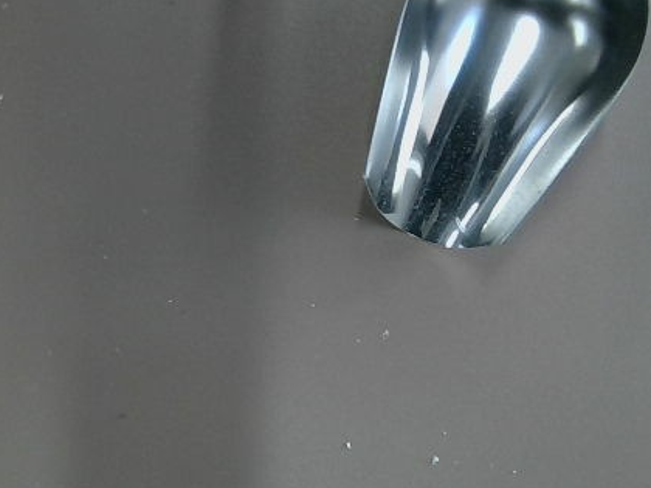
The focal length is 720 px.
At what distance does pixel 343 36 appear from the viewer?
1.080 feet

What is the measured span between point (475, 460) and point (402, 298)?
8.2 cm

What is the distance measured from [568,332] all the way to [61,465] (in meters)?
0.242

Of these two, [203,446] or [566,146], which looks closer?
[566,146]

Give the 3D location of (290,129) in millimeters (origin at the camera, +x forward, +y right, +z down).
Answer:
(329, -16, -53)

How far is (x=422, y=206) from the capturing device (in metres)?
0.319

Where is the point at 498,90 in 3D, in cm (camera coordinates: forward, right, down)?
(30.9, 7.4, -6.6)

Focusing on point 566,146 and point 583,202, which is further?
point 583,202

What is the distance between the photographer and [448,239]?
32.1cm

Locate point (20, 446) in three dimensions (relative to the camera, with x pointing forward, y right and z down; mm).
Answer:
(331, -142, 95)

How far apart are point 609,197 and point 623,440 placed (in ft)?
0.366

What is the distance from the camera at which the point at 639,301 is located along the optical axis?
1.076ft

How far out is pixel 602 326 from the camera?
32.8 cm

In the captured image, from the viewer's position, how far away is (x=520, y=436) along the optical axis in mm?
329

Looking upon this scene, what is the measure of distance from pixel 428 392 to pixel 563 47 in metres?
0.162

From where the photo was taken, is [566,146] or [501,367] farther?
[501,367]

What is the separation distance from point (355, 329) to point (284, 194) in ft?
0.230

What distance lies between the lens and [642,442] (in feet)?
1.077

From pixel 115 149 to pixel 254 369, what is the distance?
0.120 meters

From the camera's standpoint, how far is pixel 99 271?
0.330 meters

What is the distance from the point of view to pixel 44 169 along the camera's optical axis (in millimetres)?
330
